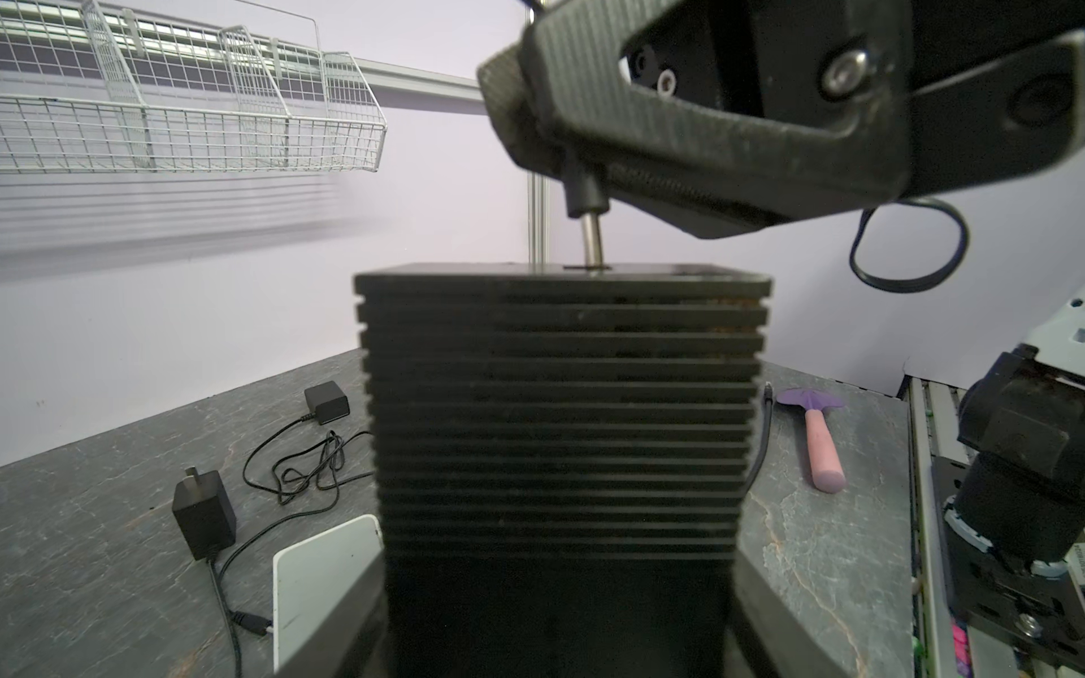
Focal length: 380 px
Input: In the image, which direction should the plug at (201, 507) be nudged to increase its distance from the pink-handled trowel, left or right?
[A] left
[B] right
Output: [A]
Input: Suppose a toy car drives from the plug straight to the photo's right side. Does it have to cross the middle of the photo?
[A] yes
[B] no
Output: [A]
